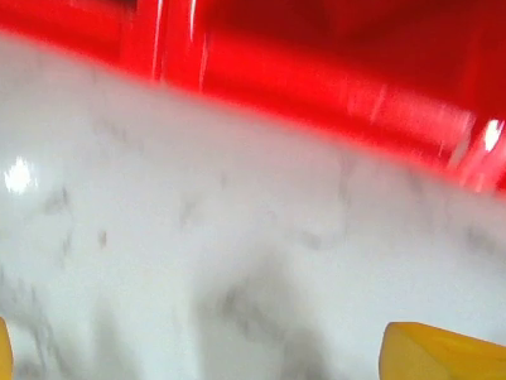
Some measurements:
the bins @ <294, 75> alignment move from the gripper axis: 32 mm to the right; 27 mm up.
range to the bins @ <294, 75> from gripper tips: 101 mm.
